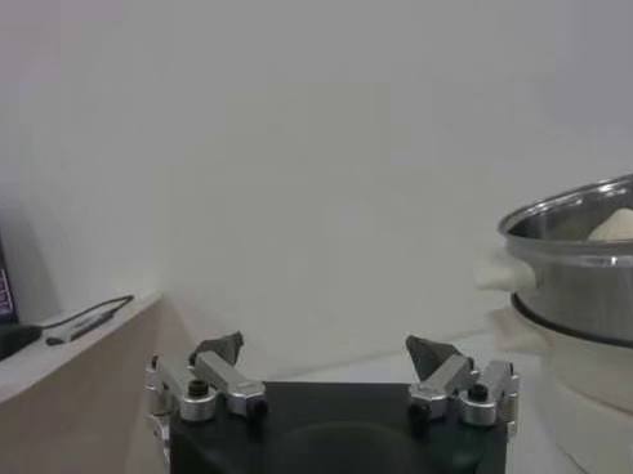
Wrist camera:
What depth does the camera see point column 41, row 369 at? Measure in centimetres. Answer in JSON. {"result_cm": 44.3}
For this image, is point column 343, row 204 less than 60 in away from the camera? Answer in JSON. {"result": true}
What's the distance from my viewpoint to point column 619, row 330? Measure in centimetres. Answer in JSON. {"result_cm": 28.5}
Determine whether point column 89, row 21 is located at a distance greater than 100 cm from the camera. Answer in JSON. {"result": false}
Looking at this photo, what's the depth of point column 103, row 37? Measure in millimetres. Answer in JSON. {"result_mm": 692}
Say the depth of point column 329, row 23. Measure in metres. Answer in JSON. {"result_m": 0.652}
